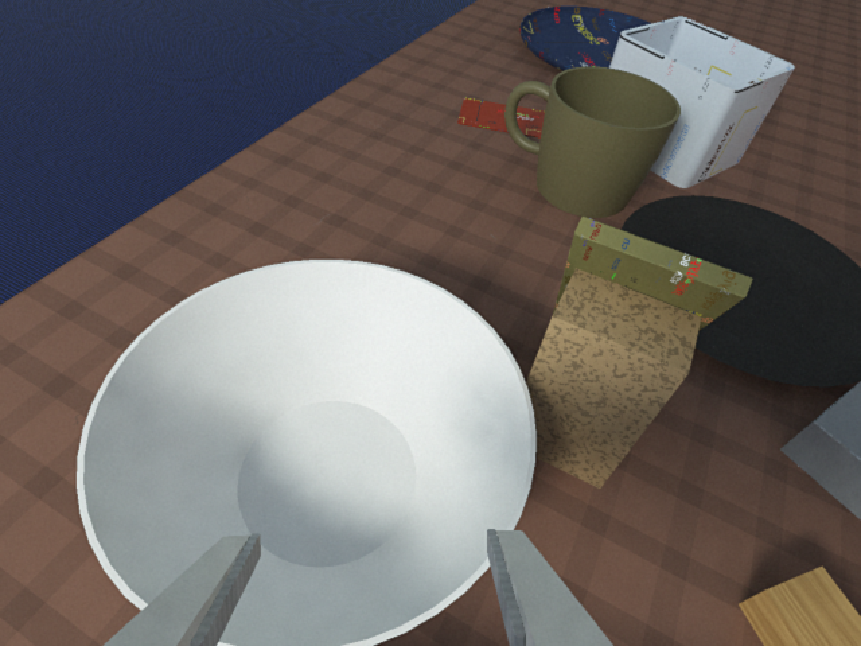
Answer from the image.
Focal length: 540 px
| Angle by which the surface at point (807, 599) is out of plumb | 90 degrees |
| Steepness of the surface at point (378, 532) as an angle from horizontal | 0 degrees |
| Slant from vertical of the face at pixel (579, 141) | 3 degrees |
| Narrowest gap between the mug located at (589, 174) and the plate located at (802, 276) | 1.2 centimetres |
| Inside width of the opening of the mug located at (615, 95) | 9.2 centimetres |
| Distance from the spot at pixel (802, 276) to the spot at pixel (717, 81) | 16.5 centimetres |
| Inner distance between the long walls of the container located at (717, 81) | 9.1 centimetres |
